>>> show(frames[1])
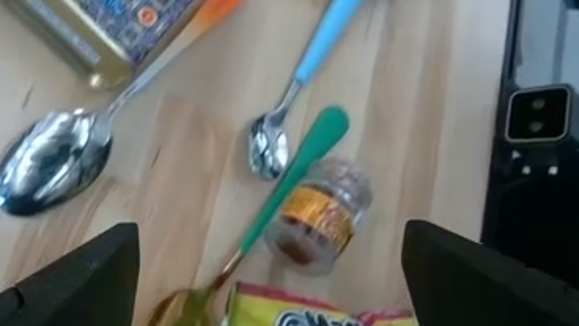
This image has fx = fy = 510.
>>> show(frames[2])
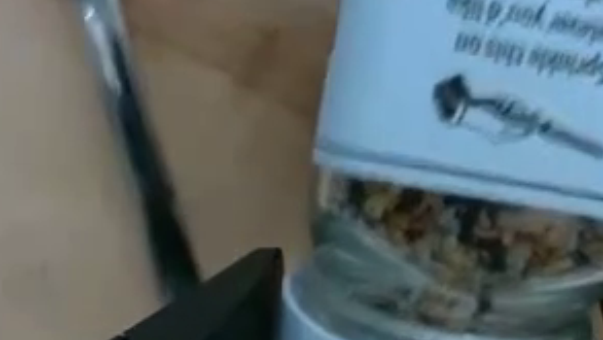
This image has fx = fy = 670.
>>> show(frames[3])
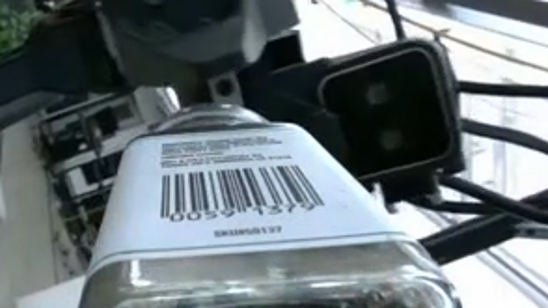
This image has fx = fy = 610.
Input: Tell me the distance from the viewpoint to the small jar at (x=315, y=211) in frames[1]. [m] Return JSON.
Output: {"answer_m": 0.255}
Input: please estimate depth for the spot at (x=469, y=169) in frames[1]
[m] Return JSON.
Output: {"answer_m": 0.401}
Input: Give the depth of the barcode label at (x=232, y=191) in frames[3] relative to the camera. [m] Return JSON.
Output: {"answer_m": 0.091}
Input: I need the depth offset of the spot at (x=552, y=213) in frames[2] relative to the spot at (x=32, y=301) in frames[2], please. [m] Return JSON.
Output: {"answer_m": -0.052}
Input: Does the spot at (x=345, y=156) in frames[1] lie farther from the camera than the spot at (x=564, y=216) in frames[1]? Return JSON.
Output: {"answer": false}
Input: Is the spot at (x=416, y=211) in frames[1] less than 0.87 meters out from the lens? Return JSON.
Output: {"answer": true}
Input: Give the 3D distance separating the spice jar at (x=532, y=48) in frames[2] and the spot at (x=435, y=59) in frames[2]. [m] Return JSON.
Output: {"answer_m": 0.010}
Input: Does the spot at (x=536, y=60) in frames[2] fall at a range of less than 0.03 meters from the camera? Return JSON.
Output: {"answer": false}
